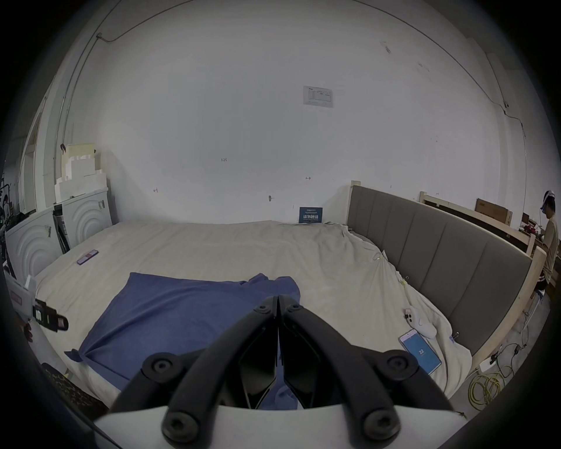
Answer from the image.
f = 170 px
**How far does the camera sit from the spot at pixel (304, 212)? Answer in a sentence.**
Along the camera's viewing axis, the spot at pixel (304, 212) is 1256 mm out.

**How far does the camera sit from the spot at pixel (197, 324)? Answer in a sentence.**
Along the camera's viewing axis, the spot at pixel (197, 324) is 363 mm out.

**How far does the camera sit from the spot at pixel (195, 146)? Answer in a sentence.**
Along the camera's viewing axis, the spot at pixel (195, 146) is 1053 mm out.

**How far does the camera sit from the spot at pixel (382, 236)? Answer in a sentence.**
Along the camera's viewing axis, the spot at pixel (382, 236) is 709 mm out.

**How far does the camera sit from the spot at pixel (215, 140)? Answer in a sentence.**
Along the camera's viewing axis, the spot at pixel (215, 140) is 1049 mm out.

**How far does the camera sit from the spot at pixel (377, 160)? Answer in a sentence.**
Along the camera's viewing axis, the spot at pixel (377, 160) is 1142 mm out.

